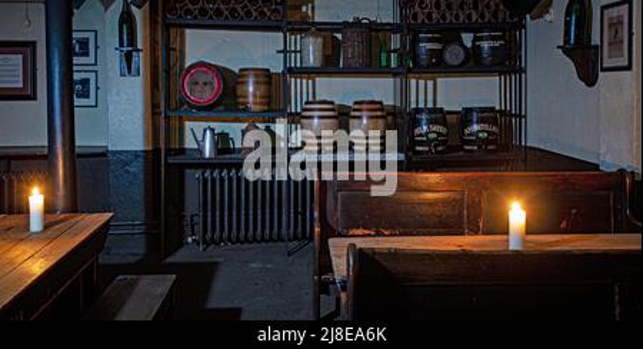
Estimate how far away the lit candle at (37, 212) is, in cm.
287.1
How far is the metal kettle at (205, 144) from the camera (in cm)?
548.4
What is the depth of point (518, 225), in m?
2.496
